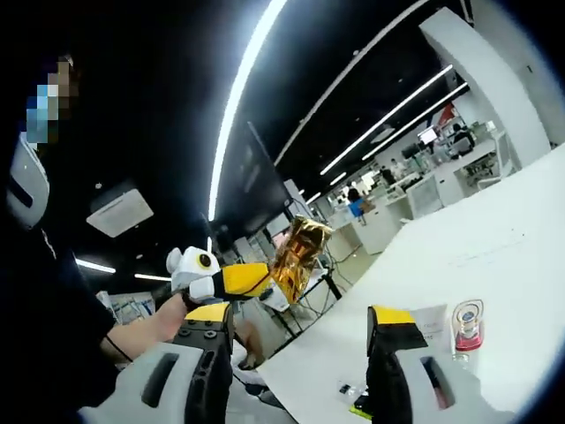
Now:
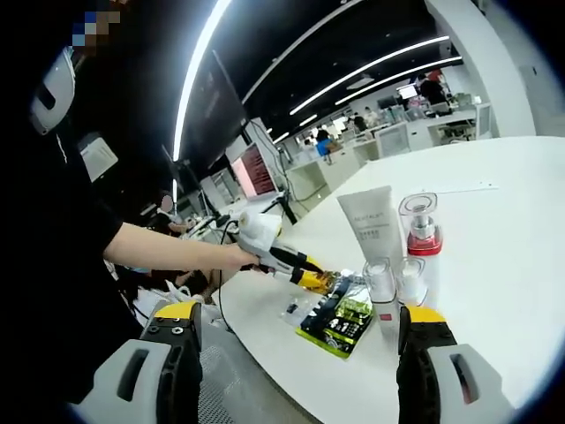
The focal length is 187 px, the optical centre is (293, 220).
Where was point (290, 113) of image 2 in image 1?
[321, 173]
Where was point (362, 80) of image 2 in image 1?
[384, 132]
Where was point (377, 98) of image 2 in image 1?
[400, 148]
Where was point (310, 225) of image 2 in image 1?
[355, 302]
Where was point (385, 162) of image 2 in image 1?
[419, 225]
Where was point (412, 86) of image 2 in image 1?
[431, 128]
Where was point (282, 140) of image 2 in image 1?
[315, 200]
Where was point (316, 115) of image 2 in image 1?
[345, 173]
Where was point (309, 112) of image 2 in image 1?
[338, 171]
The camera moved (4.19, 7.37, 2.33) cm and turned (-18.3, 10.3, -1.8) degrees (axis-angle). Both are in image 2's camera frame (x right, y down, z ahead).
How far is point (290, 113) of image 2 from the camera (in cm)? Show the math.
Same point in image 1: (321, 173)
Lens distortion: too large to triangulate
Depth ≈ 487.1 cm
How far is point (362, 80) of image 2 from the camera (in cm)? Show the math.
Same point in image 1: (384, 132)
Lens distortion: too large to triangulate
Depth ≈ 410.2 cm
